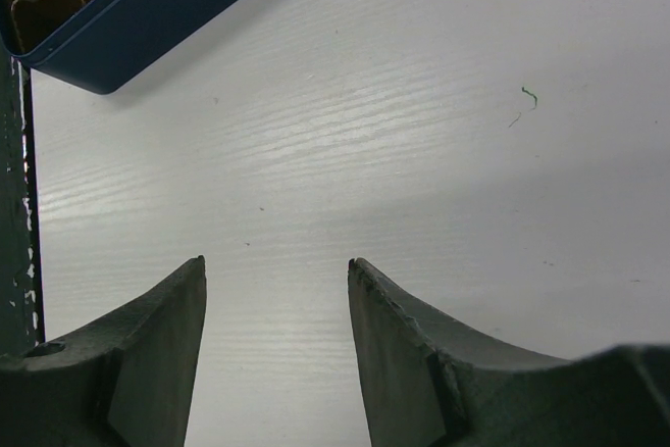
Would going 10 inches forward leave the gripper's fingertips short of the dark blue gridded box near (89, 27)? Answer in JSON.
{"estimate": false}
which way to slide the dark blue gridded box near (89, 27) so it lines up with the gripper, left or right in the photo? Answer in JSON.
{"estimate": "right"}
